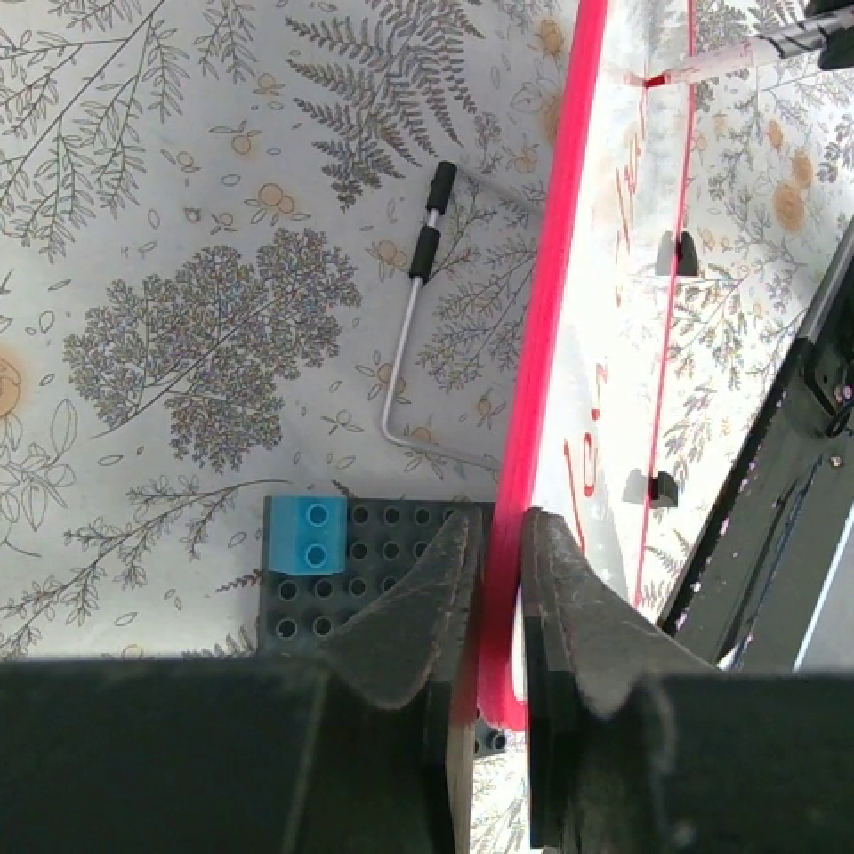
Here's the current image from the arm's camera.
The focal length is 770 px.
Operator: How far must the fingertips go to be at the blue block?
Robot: approximately 0.188 meters
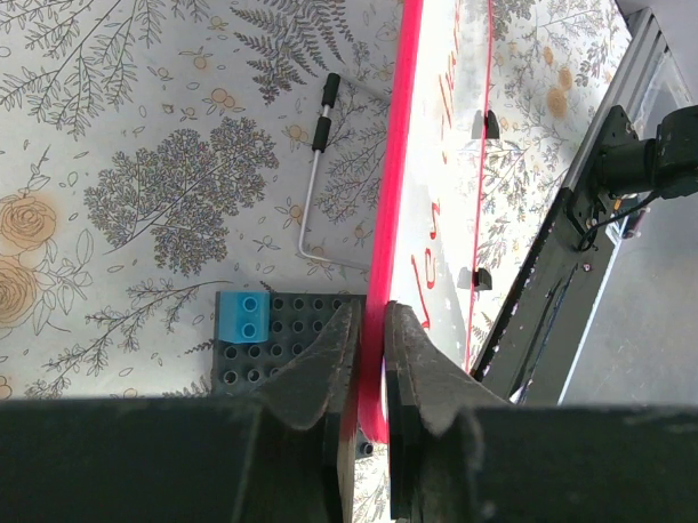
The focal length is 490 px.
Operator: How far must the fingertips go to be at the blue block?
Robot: approximately 0.175 meters
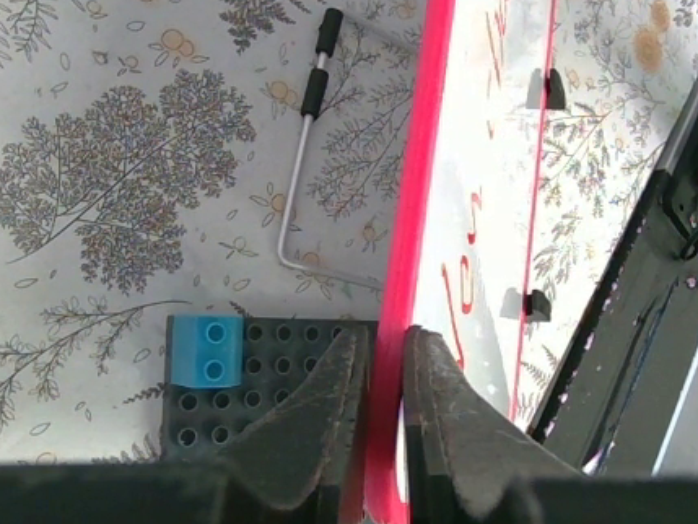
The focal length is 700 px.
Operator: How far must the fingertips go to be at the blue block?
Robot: approximately 0.186 meters
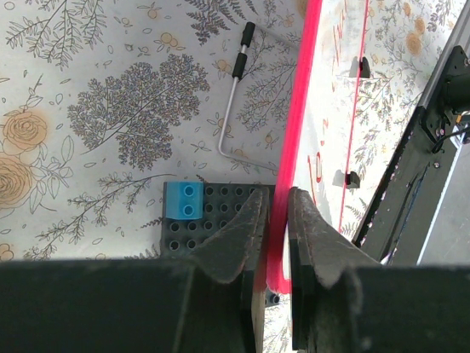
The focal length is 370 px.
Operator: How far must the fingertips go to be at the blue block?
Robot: approximately 0.187 meters
